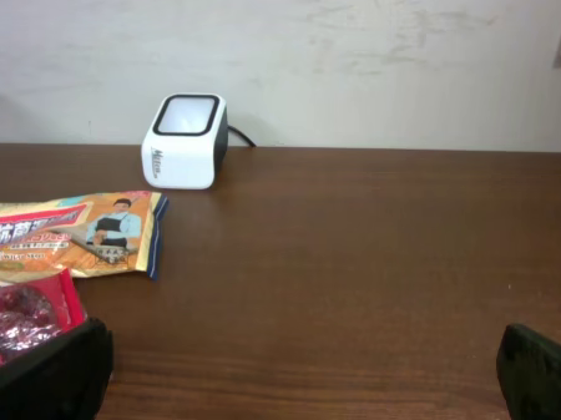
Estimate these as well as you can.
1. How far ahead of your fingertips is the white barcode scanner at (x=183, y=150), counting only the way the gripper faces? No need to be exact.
39 cm.
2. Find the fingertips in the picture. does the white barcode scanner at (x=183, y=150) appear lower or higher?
Higher.
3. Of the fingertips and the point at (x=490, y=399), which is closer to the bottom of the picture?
The point at (x=490, y=399).
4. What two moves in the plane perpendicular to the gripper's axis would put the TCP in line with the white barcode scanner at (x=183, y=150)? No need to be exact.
15 cm left and 8 cm down.
